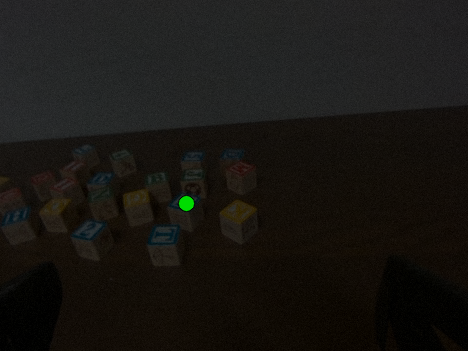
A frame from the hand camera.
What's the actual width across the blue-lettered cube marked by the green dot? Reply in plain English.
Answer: My estimate is 1.6 inches.
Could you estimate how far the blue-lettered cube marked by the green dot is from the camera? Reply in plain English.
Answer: It's roughly 14.2 inches from the lens.
